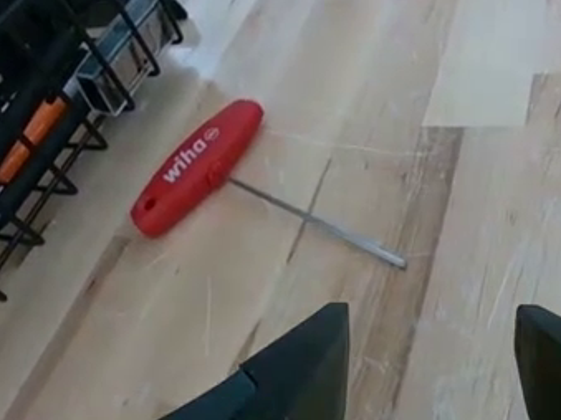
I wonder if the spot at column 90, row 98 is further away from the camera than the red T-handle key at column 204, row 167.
yes
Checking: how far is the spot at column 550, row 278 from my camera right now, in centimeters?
16.3 centimeters
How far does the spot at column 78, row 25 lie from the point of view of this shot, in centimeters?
26.3 centimeters
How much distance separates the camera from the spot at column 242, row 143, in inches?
10.1 inches
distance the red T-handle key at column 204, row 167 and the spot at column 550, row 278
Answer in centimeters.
15.1 centimeters
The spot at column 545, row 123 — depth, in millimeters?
202 millimeters
